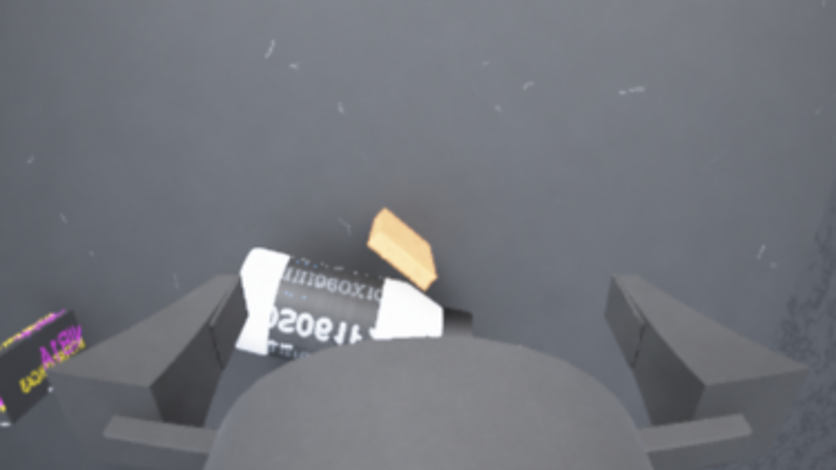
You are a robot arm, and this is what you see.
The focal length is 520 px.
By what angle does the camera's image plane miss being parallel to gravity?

78°

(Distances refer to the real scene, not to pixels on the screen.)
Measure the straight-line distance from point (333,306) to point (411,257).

3.9 cm

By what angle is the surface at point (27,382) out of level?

90°

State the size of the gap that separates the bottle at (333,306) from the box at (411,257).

0.9 cm

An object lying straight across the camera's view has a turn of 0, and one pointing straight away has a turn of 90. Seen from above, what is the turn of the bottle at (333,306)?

13°

